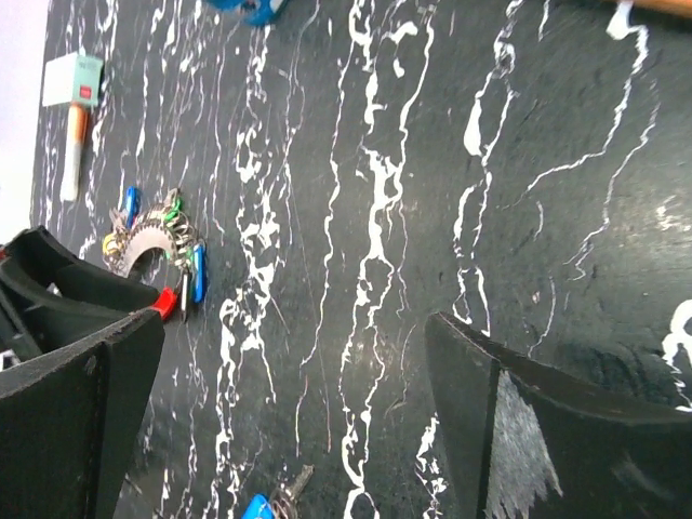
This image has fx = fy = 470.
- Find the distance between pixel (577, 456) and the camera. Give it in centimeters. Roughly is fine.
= 7
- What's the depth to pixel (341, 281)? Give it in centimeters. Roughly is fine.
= 29
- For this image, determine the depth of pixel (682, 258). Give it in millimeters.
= 181
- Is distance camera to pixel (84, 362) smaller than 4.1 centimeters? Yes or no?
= no
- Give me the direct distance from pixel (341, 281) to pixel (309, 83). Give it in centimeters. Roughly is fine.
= 14
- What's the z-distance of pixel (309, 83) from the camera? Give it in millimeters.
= 316
